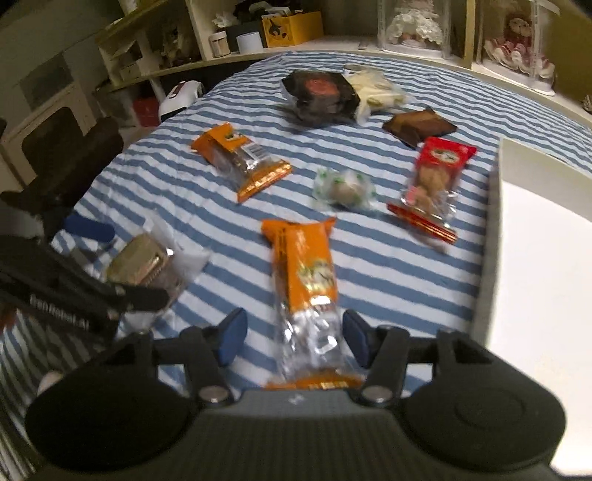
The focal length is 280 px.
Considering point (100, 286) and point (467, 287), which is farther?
point (467, 287)

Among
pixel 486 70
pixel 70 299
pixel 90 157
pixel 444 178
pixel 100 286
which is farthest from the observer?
pixel 90 157

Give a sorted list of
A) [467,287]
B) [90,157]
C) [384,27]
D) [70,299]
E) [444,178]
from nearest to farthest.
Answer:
[70,299]
[467,287]
[444,178]
[384,27]
[90,157]

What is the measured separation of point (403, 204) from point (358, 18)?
757 mm

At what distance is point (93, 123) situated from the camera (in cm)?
106.8

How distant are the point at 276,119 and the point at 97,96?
4.743 ft

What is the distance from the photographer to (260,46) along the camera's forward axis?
58.9 centimetres

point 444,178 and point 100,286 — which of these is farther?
point 444,178

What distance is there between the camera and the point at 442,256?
19.7 centimetres

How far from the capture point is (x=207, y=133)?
28.1 centimetres

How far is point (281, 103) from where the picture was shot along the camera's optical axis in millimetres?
345

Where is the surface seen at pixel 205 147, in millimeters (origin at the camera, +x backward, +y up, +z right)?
(-287, 118, -103)

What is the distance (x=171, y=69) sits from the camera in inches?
28.44

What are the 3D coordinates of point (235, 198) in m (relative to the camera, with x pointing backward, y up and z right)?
(-0.255, 0.050, -0.058)

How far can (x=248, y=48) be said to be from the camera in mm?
584

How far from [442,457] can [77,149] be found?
727 millimetres

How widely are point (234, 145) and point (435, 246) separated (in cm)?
21.2

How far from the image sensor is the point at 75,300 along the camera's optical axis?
0.329 feet

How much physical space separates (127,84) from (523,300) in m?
1.39

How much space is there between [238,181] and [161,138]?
189 mm

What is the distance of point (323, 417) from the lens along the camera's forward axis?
0.163ft

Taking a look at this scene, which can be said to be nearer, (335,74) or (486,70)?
(335,74)

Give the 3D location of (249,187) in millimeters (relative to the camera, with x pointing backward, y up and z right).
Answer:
(-248, 59, -42)
